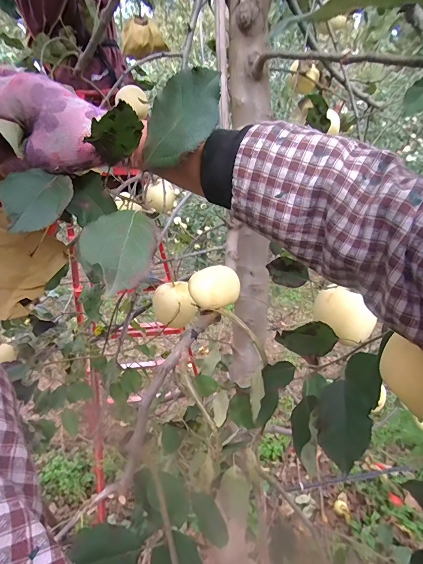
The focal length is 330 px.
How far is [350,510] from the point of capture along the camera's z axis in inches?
57.59

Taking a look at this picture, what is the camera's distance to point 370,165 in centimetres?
24.9

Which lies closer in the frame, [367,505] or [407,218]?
[407,218]

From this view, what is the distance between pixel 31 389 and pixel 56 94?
22.26 inches

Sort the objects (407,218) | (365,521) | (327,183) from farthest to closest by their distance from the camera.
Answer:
(365,521)
(327,183)
(407,218)

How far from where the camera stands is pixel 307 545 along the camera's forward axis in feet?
4.340

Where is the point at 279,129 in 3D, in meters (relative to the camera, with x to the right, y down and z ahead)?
(0.056, -0.125, 0.269)

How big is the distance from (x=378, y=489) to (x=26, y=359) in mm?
1623

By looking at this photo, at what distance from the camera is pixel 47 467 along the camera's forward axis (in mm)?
1840

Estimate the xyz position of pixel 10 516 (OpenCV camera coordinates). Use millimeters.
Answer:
(-96, 112, 157)

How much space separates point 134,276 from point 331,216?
15.8 cm

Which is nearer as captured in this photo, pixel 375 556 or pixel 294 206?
pixel 294 206

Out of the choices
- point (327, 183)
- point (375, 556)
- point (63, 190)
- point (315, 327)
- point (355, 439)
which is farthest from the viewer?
point (375, 556)

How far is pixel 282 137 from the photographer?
26.6cm

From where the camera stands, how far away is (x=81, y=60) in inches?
34.66

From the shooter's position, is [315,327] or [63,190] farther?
[315,327]

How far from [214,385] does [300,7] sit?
0.880 metres

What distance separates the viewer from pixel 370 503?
4.830 feet

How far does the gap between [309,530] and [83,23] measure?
6.657ft

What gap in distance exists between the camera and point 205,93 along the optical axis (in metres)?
0.258

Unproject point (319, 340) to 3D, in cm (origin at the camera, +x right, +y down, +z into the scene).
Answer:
(13.9, 7.5, 42.1)

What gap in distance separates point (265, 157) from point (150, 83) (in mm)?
1240

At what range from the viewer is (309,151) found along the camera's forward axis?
0.257 metres
